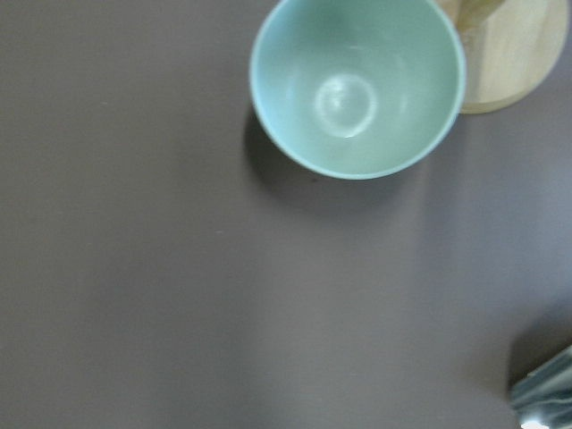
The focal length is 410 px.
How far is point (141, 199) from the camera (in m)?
0.308
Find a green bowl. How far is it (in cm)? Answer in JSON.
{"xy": [358, 79], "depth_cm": 30.7}
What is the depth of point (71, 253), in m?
0.304
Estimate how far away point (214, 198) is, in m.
0.309
